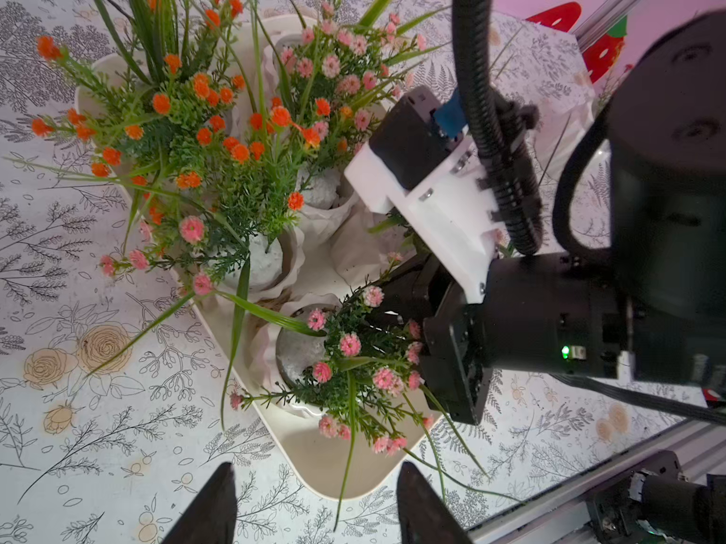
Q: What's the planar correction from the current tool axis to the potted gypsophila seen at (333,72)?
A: 0.7 centimetres right, 11.2 centimetres up
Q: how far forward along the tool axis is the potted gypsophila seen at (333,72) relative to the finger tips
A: 15.0 centimetres
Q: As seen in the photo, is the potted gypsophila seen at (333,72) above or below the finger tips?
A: above
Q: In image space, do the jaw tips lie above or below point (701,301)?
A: below
